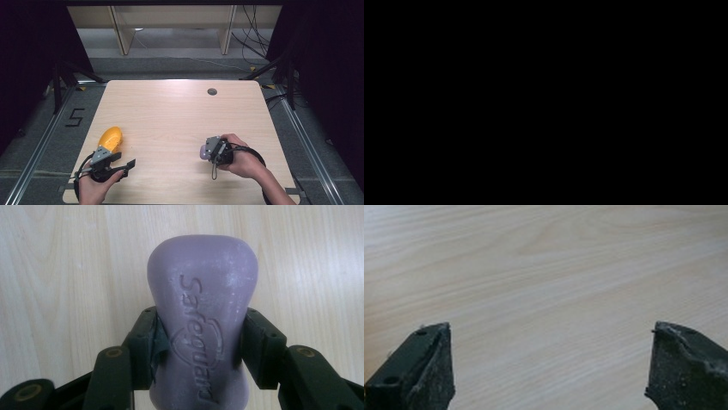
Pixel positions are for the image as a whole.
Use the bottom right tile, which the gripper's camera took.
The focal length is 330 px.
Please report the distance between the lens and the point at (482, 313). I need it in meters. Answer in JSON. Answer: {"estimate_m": 0.203}
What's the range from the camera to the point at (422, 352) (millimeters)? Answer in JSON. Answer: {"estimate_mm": 79}
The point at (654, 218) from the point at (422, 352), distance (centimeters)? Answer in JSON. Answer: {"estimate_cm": 28.8}
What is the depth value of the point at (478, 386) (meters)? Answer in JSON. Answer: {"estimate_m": 0.172}
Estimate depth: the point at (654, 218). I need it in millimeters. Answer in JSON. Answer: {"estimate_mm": 318}
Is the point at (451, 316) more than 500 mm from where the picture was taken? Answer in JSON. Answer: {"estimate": false}
